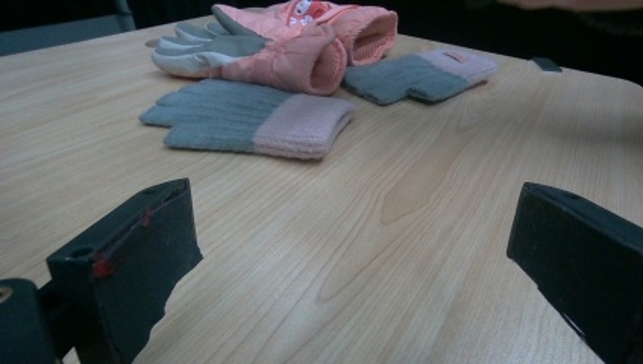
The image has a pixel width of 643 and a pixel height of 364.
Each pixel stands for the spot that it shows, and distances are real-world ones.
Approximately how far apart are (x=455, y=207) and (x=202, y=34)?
1.058 ft

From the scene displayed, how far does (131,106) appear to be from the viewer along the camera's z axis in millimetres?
280

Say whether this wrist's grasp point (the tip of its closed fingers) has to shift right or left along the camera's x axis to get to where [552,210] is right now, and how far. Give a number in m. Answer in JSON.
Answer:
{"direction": "right", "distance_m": 0.044}

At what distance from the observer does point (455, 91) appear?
30.6 centimetres

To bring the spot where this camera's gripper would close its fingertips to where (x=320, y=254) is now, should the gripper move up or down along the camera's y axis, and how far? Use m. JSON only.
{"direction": "down", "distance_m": 0.029}

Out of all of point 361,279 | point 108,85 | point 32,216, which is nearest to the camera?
point 361,279

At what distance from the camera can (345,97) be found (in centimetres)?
30.5

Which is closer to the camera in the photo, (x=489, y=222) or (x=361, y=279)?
(x=361, y=279)

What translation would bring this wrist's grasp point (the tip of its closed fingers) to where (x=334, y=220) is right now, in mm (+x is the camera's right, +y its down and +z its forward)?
(-3, 15, 66)

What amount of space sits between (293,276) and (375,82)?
223mm

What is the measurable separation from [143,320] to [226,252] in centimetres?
9.1

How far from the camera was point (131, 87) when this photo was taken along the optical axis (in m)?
0.315

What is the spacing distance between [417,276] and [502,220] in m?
0.068

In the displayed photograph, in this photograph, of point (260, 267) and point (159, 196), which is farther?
point (260, 267)

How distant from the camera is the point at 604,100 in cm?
31.7

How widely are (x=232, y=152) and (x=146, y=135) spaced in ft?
0.234

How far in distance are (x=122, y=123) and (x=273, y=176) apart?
14.3cm

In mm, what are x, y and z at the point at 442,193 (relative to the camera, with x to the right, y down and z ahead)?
(74, 7, 198)

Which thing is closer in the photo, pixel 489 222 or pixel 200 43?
pixel 489 222

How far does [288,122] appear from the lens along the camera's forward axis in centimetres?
23.3

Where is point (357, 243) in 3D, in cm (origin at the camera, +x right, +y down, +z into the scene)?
(1.9, 3.1, 16.5)

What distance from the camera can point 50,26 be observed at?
123.7 cm

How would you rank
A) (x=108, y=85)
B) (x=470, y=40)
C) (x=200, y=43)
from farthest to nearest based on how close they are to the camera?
1. (x=470, y=40)
2. (x=200, y=43)
3. (x=108, y=85)

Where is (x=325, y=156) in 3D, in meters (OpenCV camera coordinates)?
(0.004, -0.017, 0.227)

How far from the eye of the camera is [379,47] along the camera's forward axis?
0.381m

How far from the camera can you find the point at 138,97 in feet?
0.969

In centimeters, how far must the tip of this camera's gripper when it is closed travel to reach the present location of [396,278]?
5.8
